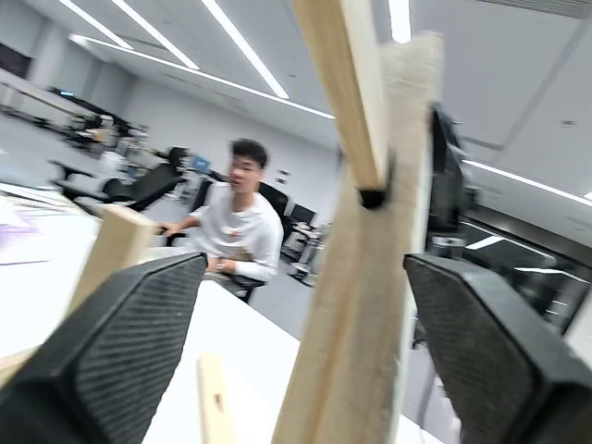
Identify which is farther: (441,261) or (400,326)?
(400,326)

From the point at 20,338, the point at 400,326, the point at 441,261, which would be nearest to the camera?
the point at 441,261

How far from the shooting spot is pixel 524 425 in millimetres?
46

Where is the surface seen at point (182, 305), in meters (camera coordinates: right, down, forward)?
(-0.035, 0.019, 0.082)

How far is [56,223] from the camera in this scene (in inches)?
27.19

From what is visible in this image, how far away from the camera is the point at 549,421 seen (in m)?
0.043

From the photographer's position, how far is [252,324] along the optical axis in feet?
2.162

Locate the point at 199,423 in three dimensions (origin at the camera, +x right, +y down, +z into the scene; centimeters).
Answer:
(-12.8, 22.4, 34.8)

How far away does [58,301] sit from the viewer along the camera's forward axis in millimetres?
441

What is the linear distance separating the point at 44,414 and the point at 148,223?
94mm

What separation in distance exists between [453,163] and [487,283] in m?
0.128

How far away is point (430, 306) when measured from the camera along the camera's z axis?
0.263 ft

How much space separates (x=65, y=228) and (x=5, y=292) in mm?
338

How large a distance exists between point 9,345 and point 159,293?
1.360ft

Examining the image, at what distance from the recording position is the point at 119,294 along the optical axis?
0.194 ft

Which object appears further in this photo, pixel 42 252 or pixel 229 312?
pixel 229 312

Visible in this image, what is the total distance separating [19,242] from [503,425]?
2.168 feet

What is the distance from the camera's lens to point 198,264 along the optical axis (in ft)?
0.305

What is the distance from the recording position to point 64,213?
2.508ft

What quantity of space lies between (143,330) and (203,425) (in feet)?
1.156

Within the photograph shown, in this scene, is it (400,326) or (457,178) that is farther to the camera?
(457,178)

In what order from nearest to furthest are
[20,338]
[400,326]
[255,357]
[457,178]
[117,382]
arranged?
[117,382]
[400,326]
[457,178]
[20,338]
[255,357]

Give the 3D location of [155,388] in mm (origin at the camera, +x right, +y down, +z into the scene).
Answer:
(-35, 35, 67)
